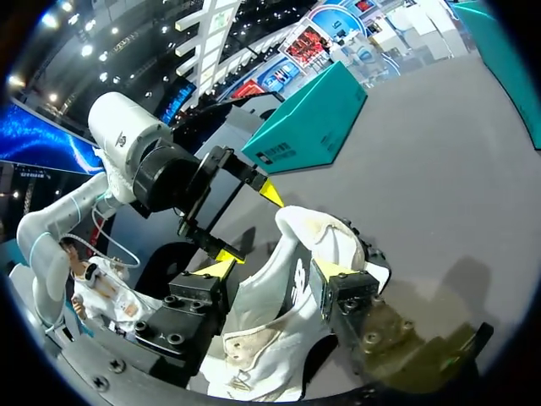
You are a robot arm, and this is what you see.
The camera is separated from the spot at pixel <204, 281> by 2.9 inches.
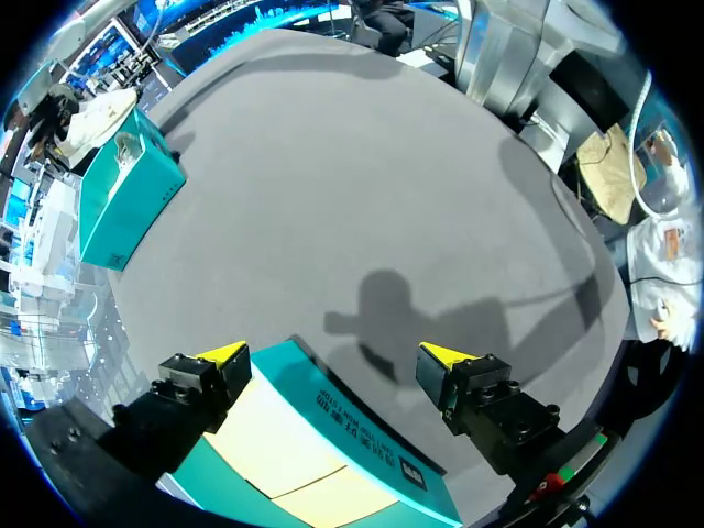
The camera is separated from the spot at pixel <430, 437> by 10.7 inches.
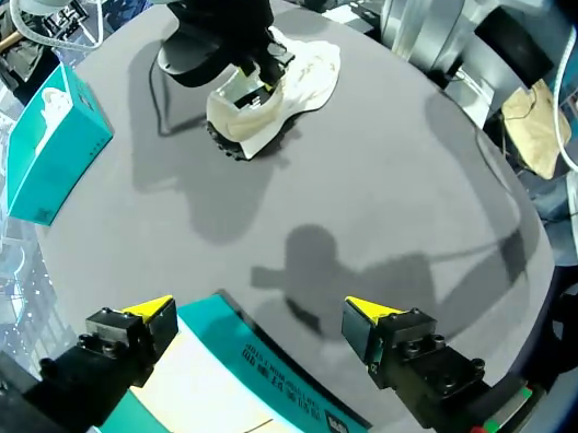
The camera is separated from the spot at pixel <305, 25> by 16.9 inches.
